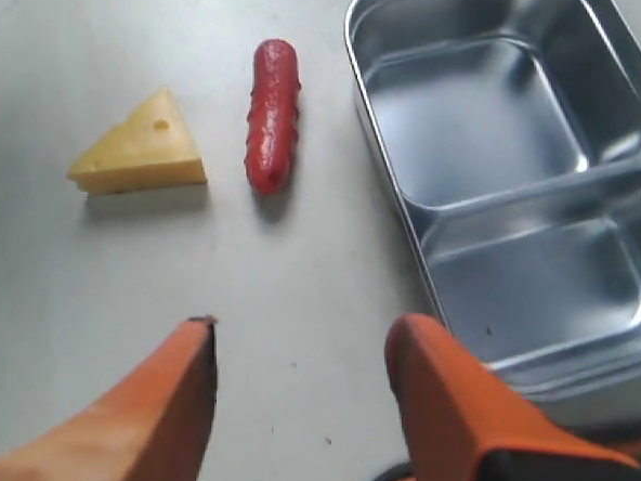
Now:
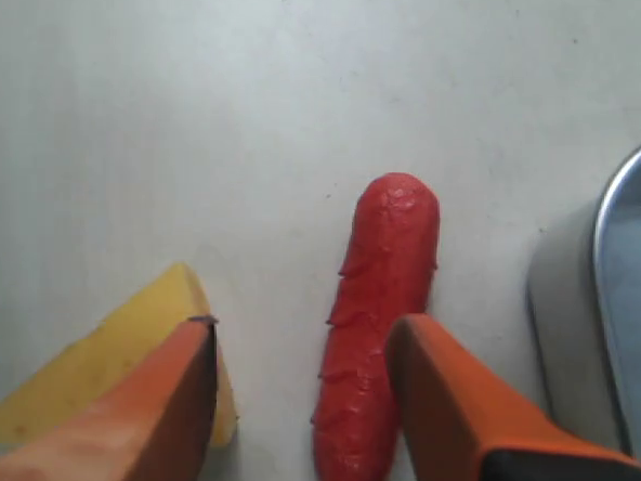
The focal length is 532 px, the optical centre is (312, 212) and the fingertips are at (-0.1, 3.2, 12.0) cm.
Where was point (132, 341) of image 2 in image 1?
[149, 128]
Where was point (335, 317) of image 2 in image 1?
[250, 116]
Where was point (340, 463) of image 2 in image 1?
[258, 166]
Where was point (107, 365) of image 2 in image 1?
[138, 139]
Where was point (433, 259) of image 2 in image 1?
[297, 79]
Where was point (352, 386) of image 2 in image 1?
[261, 135]
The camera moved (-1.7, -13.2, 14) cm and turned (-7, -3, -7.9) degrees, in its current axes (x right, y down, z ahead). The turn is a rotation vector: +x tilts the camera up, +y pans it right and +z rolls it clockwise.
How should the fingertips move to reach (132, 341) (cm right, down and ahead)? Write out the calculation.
In image 1: (149, 128)
Lens distortion: small
Corrected for the turn = (149, 128) rotated by (7, 3, 7.9) degrees = (192, 41)
Shift in y = 41 - 341 = -300 px
Pixels from centre = 41 - 212 = -171 px
Depth = (focal length × move down - pixels from centre × move ahead) / shift = (532 × (-13.2) - (-171) × 14) / (-300) = (-7022.4 - (-2394)) / (-300) = -4628.4 / (-300) = 15.4 cm
Right of the camera = (x - centre x) × depth / focal length = (132 - 312) × 15.4 / 532 = -5.2 cm
Down from the camera = (y - centre y) × depth / focal length = (341 - 212) × 15.4 / 532 = 3.7 cm
From the fingertips = (right, down, depth) - fingertips = (-5.2, 3.7, 15.4) - (-0.1, 3.2, 12.0) = (-5.1, 0.5, 3.4) cm
Between the fingers? no
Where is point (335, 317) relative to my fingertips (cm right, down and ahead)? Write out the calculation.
In image 1: (250, 116)
Lens distortion: small
Corrected for the turn = (250, 116) rotated by (7, 3, 7.9) degrees = (295, 42)
Shift in y = 42 - 317 = -275 px
Pixels from centre = 42 - 212 = -170 px
Depth = (focal length × move down - pixels from centre × move ahead) / shift = (532 × (-13.2) - (-170) × 14) / (-275) = (-7022.4 - (-2380)) / (-275) = -4642.4 / (-275) = 16.9 cm
Right of the camera = (x - centre x) × depth / focal length = (335 - 312) × 16.9 / 532 = 0.7 cm
Down from the camera = (y - centre y) × depth / focal length = (317 - 212) × 16.9 / 532 = 3.3 cm
From the fingertips = (right, down, depth) - fingertips = (0.7, 3.3, 16.9) - (-0.1, 3.2, 12.0) = (0.8, 0.1, 4.9) cm
Between the fingers? no
